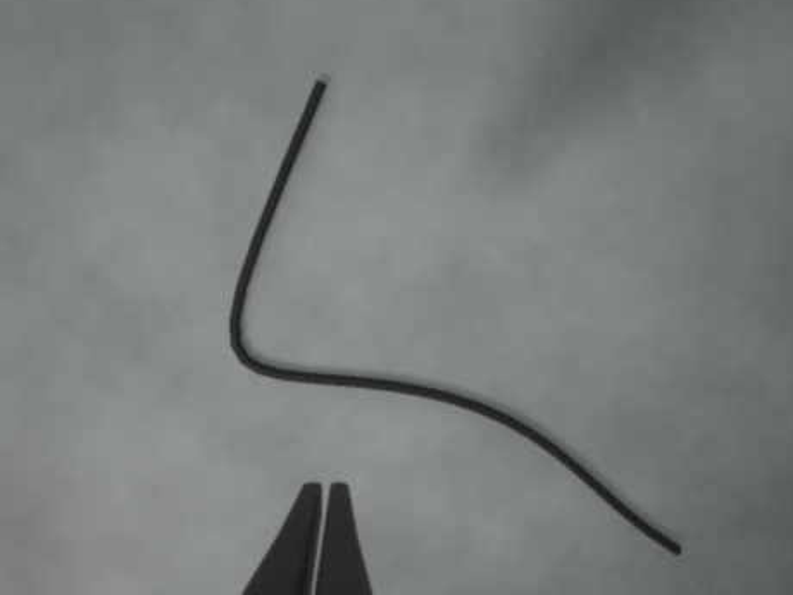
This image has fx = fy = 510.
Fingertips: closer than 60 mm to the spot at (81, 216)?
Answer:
nope
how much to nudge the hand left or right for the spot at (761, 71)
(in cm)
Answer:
right 15.9 cm
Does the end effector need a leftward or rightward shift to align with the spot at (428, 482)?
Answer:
right
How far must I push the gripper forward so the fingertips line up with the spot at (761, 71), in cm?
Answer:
about 10.2 cm
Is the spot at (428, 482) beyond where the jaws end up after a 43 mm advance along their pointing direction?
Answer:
yep
